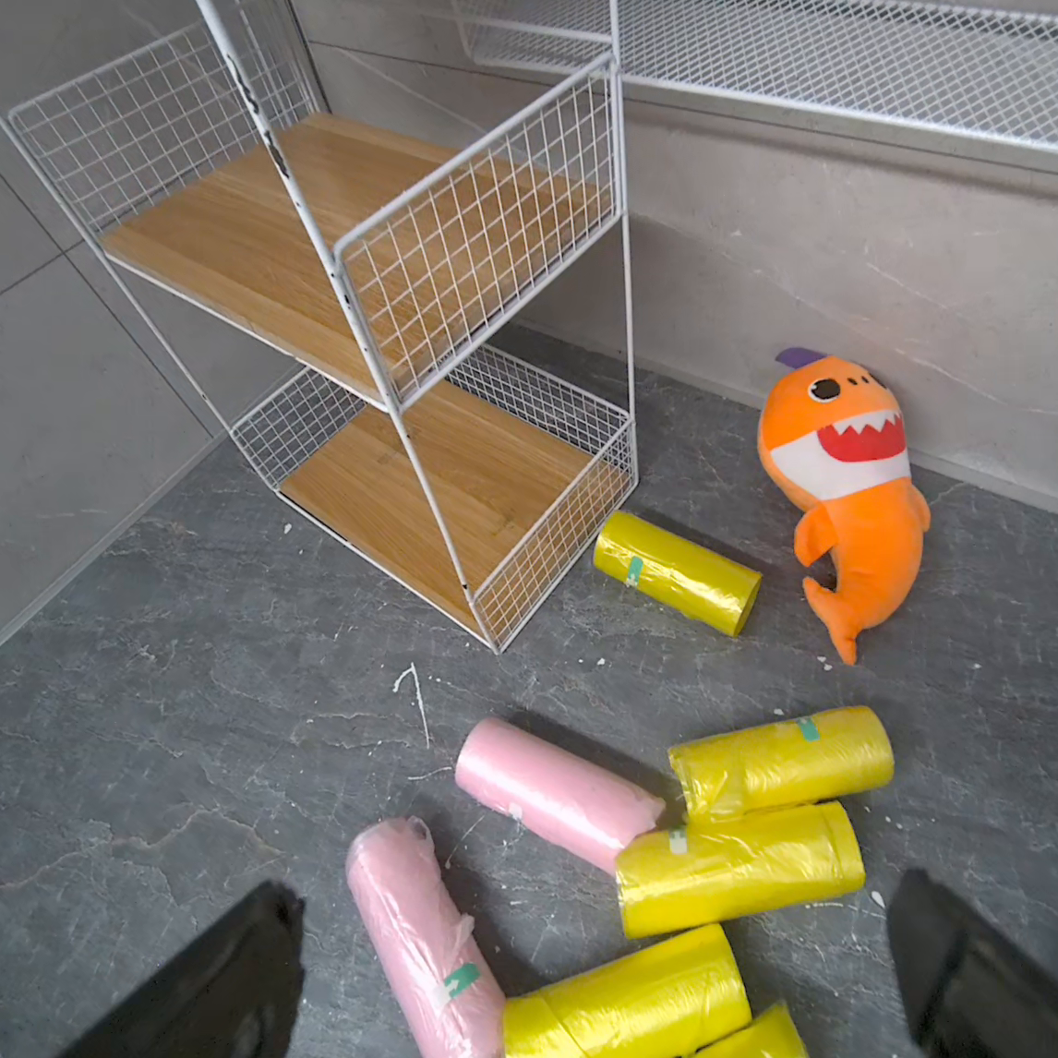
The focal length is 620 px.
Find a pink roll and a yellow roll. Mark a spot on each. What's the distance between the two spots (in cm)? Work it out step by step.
Pink roll: at (583, 810), depth ≈ 39.0 cm
Yellow roll: at (627, 1017), depth ≈ 33.2 cm
Gap across the image ≈ 8.5 cm
Depth gap = 39.0 − 33.2 = 5.8 cm
Straight-line distance = √(gap across the image² + depth gap²) = √(8.5² + 5.8²) = 10.3 cm
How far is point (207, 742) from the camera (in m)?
0.479
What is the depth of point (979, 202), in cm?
41.9
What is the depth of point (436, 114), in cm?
60.1
